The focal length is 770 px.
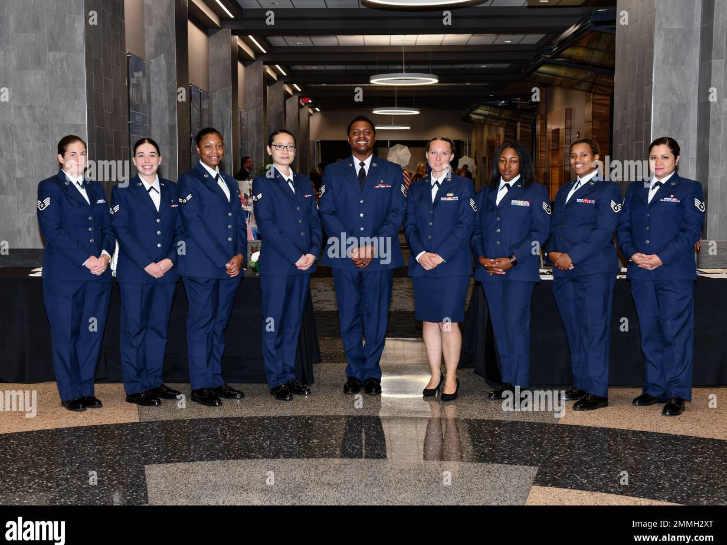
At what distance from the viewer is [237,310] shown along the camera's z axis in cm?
537

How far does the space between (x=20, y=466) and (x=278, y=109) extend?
20.4m

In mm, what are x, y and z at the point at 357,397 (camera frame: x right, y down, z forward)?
(-37, 821, 5051)

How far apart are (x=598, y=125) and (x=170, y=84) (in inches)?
342

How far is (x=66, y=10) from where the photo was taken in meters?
7.19

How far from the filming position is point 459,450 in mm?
3993

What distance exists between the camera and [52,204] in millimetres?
4640

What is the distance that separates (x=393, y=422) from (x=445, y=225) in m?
1.31

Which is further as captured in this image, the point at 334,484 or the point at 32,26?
the point at 32,26

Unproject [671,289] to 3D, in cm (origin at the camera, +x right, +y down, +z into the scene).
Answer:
(189, 10, 476)

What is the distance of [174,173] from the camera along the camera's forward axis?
437 inches

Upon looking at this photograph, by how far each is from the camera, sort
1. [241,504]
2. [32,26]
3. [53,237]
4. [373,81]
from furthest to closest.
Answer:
[373,81], [32,26], [53,237], [241,504]

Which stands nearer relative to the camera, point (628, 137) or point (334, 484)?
point (334, 484)

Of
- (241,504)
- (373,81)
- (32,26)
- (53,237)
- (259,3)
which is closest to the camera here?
(241,504)

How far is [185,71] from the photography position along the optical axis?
11.9 metres

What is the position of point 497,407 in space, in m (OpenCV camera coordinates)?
(0.84, 0.85, 4.88)

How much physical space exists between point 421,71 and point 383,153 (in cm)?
1361

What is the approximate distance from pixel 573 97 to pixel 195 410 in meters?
15.1

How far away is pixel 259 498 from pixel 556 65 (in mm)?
14158

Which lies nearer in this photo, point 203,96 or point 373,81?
point 203,96

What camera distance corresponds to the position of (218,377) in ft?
16.6

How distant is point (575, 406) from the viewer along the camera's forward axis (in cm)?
482

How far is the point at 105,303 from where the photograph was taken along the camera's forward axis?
4877 mm
